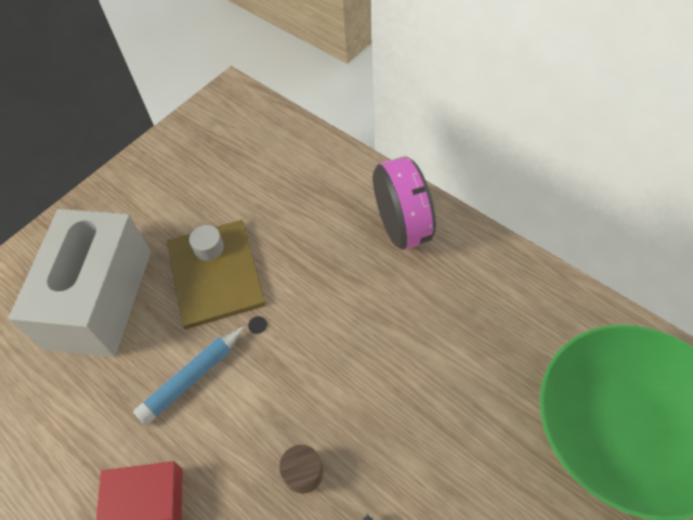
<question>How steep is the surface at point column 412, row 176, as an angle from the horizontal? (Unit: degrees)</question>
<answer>4</answer>
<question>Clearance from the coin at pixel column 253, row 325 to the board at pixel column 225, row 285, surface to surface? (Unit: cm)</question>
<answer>0.8</answer>
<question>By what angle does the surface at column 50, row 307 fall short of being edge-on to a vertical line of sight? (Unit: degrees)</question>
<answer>90</answer>
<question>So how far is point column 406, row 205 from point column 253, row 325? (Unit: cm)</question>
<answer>18.0</answer>
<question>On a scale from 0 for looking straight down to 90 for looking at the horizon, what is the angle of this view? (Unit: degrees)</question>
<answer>32</answer>
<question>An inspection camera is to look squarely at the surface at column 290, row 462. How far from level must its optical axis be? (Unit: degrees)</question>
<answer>90</answer>
